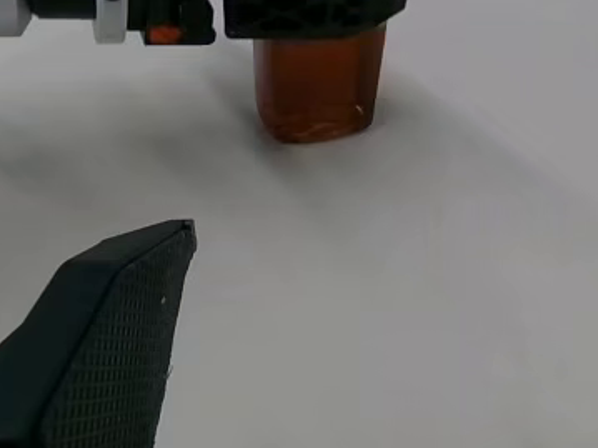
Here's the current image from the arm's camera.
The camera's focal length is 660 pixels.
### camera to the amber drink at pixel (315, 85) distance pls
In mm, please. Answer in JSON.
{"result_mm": 298}

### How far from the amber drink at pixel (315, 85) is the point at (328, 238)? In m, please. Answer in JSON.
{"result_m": 0.077}

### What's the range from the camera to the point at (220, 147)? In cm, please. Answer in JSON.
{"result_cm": 30.6}

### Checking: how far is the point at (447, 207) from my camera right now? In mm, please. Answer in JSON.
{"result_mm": 278}

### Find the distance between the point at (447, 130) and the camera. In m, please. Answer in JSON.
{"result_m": 0.319}

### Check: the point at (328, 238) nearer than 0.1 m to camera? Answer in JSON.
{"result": false}

